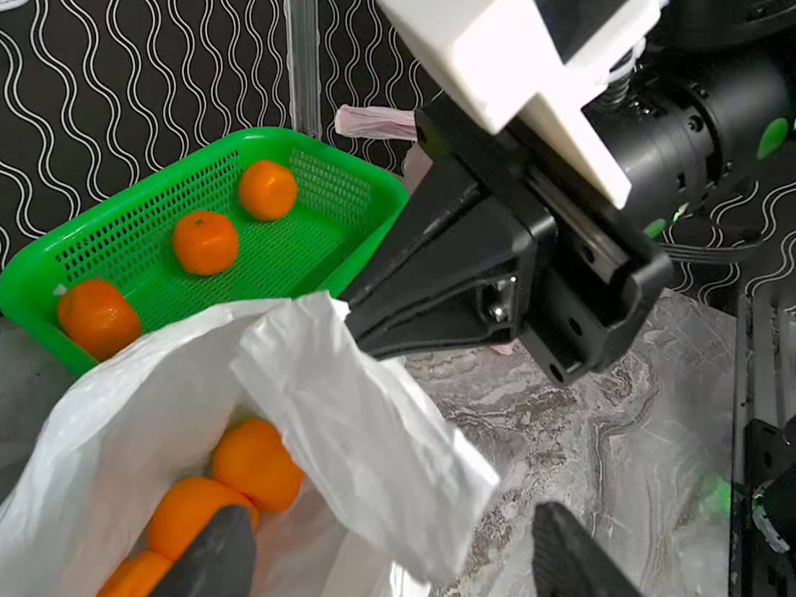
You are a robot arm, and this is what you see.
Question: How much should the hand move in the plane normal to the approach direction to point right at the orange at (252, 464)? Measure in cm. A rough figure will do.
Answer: 11 cm to the left, 20 cm down

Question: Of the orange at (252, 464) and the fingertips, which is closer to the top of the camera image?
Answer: The orange at (252, 464)

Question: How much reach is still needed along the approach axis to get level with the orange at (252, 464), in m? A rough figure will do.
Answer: About 0.19 m

